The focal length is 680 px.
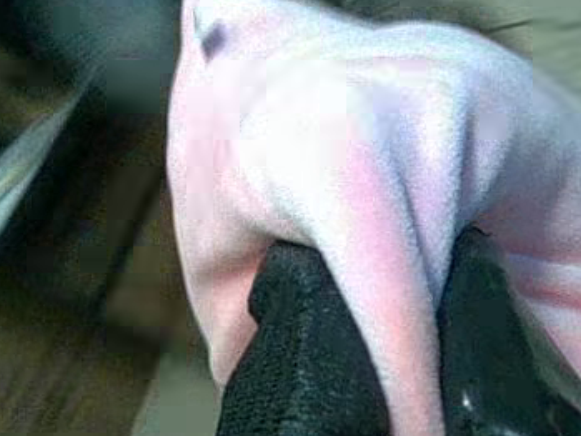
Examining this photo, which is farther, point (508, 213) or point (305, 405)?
point (508, 213)

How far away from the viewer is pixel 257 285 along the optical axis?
76 millimetres

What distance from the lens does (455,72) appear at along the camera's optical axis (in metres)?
0.094

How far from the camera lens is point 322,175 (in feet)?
0.247

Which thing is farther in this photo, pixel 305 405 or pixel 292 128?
pixel 292 128

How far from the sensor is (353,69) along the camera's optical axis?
9.5 centimetres

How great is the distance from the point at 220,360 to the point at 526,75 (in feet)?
0.221

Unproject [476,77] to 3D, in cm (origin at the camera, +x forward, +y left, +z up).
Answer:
(9.5, -2.7, 2.0)

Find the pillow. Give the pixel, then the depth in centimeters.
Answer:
[353, 158], 7.5 centimeters

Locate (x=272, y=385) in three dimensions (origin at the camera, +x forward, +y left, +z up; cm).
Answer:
(6.3, 0.2, -1.5)

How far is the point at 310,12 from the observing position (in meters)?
0.165

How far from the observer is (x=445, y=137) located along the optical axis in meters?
0.080

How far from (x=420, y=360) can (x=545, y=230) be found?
0.049 metres

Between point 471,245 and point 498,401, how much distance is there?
0.024m

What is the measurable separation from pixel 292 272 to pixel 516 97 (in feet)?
0.162

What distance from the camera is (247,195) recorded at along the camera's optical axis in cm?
8.7

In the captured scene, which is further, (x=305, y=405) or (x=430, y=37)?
(x=430, y=37)

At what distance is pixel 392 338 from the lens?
65 millimetres
